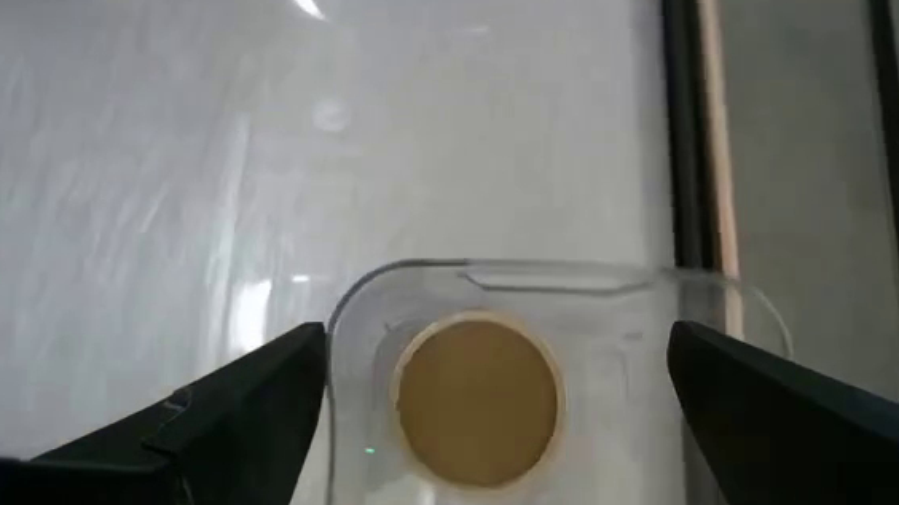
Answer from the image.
(1) How far should the jaws open to grab the tan-lid jar, in meters? Number only.
Solution: 0.057
(2) If I'm looking through this camera, how far away is the tan-lid jar, in meters? Number only.
Solution: 0.167
